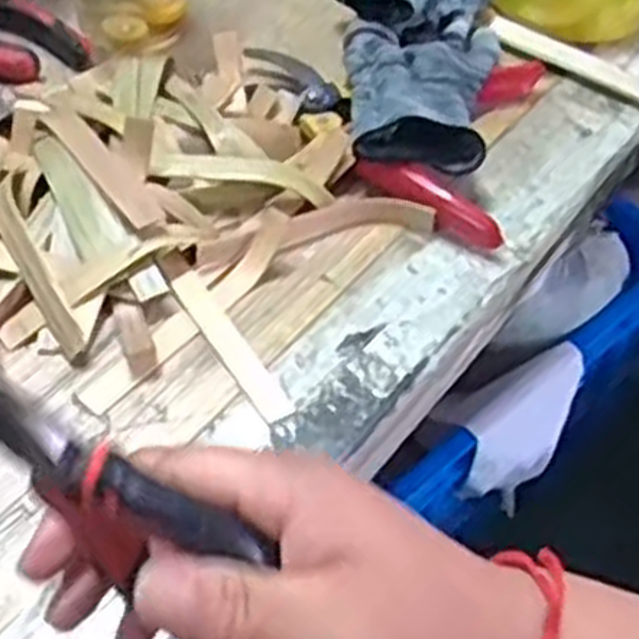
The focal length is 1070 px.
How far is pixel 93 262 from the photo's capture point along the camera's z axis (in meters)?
0.509

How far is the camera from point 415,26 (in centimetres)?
64.9

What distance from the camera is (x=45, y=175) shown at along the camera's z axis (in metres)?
0.532

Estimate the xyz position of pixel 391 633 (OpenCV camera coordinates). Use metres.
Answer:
(0.019, 0.085, 0.292)

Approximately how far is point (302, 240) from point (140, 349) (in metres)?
0.104

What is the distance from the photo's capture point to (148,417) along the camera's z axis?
0.471 meters

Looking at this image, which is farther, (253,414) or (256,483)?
(253,414)

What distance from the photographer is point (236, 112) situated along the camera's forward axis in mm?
585

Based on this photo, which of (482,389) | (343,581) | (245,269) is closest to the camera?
(343,581)

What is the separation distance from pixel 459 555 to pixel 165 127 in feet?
1.044

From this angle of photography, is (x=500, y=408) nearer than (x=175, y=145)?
No

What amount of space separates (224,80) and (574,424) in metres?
0.586

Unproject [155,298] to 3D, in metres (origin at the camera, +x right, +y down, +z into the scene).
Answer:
(-0.079, -0.010, 0.510)

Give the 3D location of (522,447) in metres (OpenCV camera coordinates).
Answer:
(0.185, 0.117, 0.978)

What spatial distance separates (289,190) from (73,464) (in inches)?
10.71

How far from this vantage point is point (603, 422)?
41.11 inches

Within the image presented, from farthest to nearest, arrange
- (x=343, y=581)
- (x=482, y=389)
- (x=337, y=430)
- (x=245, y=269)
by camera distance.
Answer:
(x=482, y=389)
(x=245, y=269)
(x=337, y=430)
(x=343, y=581)

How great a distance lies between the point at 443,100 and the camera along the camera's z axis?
58.5 cm

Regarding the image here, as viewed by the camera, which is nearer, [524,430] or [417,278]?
[417,278]

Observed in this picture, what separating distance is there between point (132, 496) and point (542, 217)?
1.088ft

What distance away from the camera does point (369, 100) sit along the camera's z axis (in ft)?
1.881

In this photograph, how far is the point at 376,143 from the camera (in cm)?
54.9

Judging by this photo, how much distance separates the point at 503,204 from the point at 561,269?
17.15 inches
